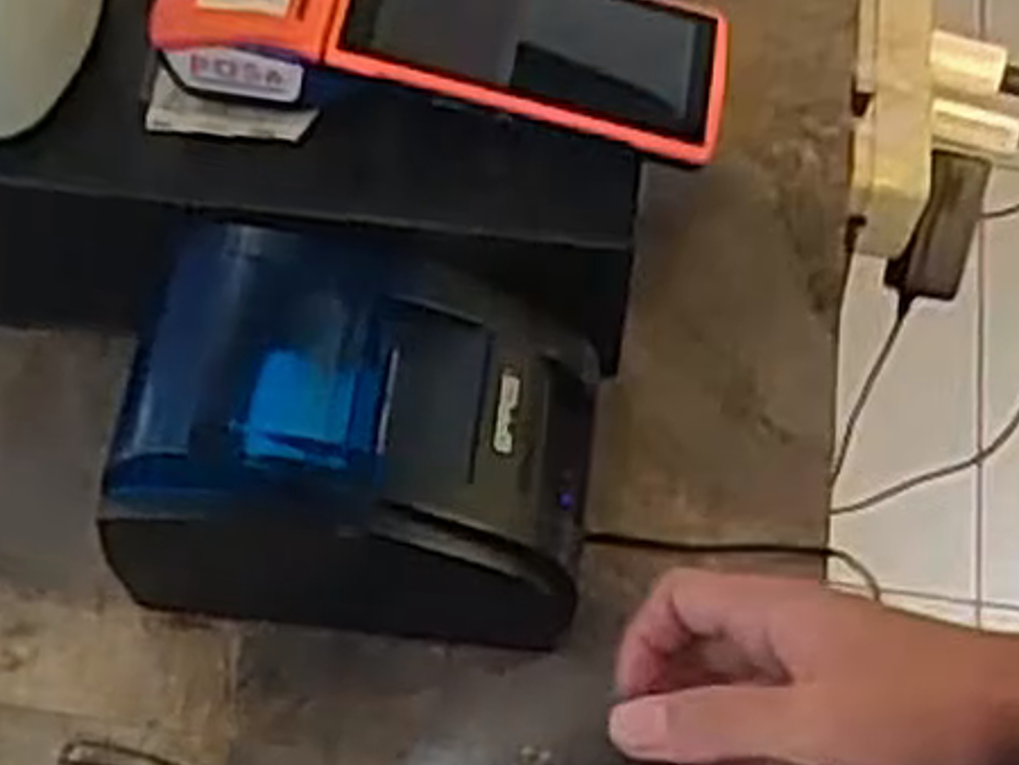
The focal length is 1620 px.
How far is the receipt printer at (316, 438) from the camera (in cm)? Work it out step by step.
Edges: (118, 410), (593, 460)
Real size ≈ 18.6 cm
Size in the image = sqrt((593 - 118)^2 + (460 - 410)^2) = 478 px
Depth = focal length * real size / size in the image = 1620 * 18.6 / 478 = 63.0 cm
